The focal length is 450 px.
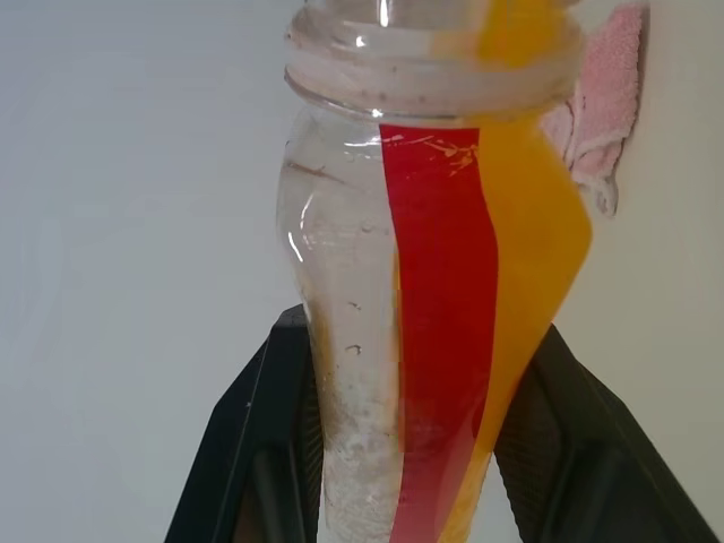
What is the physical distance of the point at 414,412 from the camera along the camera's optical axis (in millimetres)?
69

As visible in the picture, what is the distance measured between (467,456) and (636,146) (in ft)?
1.194

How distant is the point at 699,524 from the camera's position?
0.058 meters

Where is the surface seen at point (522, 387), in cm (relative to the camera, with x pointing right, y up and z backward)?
(2.4, -1.8, -6.9)

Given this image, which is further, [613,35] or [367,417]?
[613,35]

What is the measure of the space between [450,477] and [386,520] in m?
0.019

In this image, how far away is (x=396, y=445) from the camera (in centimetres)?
7.3

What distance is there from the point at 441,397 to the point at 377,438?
0.014 meters

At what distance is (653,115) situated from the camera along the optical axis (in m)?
0.332

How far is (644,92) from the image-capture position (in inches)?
13.52

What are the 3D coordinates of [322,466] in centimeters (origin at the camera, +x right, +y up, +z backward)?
(-0.8, -3.6, -8.1)

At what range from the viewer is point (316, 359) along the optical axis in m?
0.073

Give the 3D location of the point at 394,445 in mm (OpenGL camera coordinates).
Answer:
(5, -29, -73)

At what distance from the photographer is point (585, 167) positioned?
0.388 metres

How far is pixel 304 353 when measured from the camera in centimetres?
7.2

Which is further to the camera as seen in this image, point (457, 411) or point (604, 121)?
point (604, 121)

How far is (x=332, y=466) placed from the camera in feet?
0.269

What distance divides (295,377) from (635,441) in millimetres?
51

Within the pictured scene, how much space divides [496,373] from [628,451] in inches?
0.85

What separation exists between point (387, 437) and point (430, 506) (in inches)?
0.86
